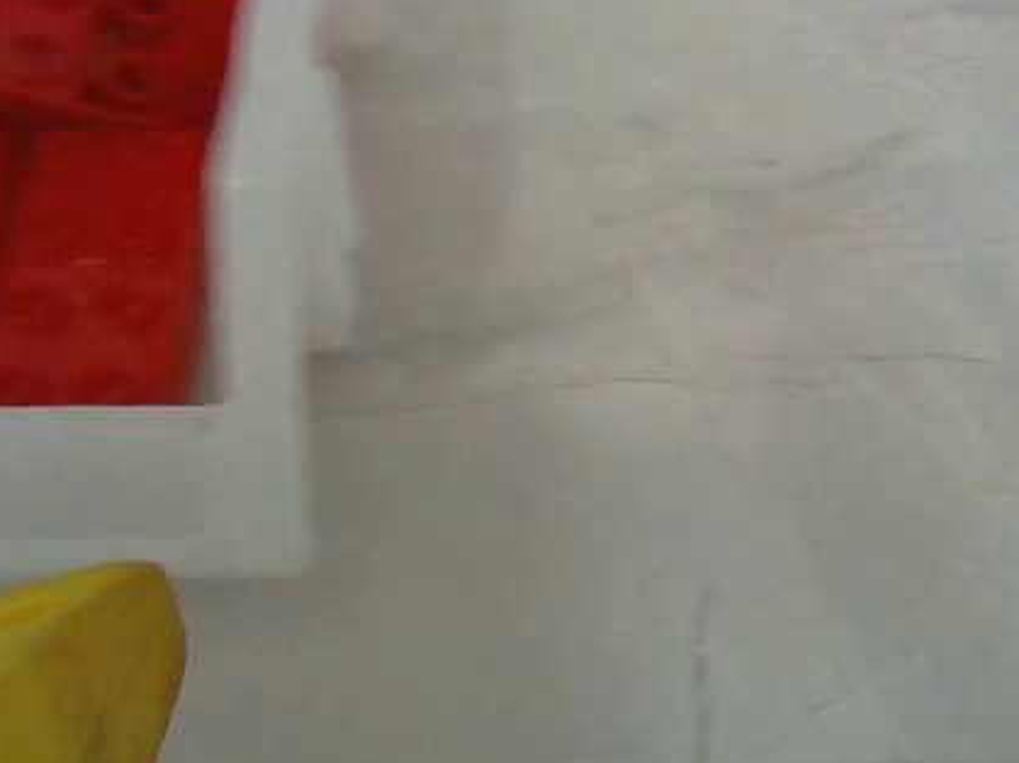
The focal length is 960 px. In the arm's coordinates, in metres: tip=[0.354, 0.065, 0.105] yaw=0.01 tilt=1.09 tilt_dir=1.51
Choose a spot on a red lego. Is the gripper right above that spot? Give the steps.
Red lego: pixel (93, 321)
Spot straight below the gripper: (582, 758)
Gap right in the image ≈ -0.092 m
Gap up in the image ≈ 0.064 m
Image right, in the arm's axes = (cos(yaw), sin(yaw)) = (cos(0.01), sin(0.01)) = (1.000, 0.010)
Image up, in the arm's axes = (-sin(yaw), cos(yaw)) = (-0.010, 1.000)
Move = gap right × image right + gap up × image up = -0.092 × (1.000, 0.010) + 0.064 × (-0.010, 1.000) = (-0.093, 0.063) m
Goal = tip + move = (0.354, 0.065) + (-0.093, 0.063) = (0.261, 0.128) m
Distance to move = √((-0.093)² + 0.063²) = 0.112 m
Lined up (within 0.02 m)? 0.112 ≥ 0.02, so no
